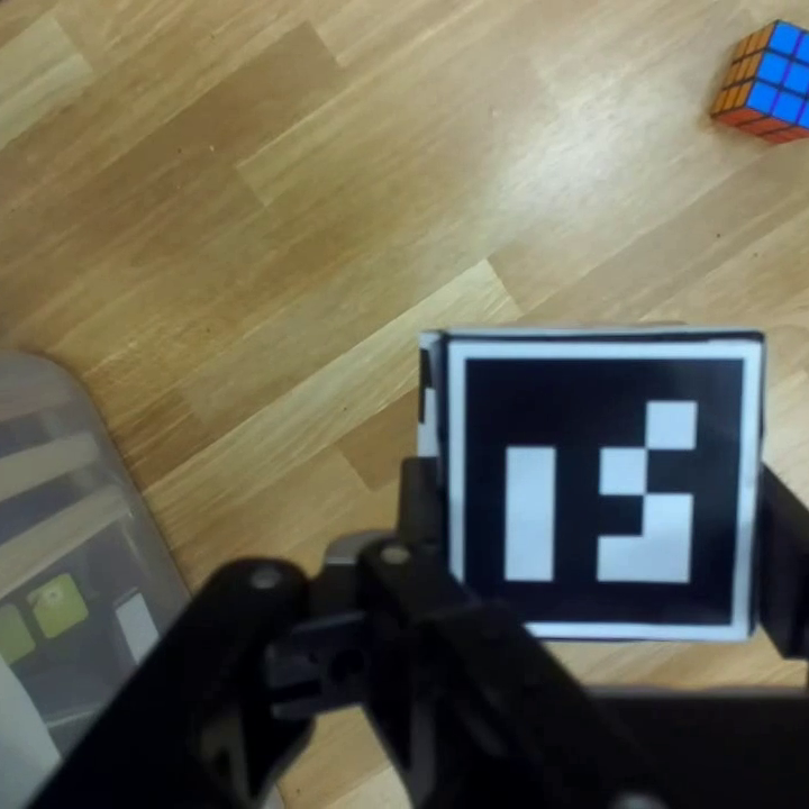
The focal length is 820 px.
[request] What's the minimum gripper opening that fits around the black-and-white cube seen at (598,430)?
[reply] 5.6cm, roughly.
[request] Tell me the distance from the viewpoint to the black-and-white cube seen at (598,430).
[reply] That's 14.3cm.
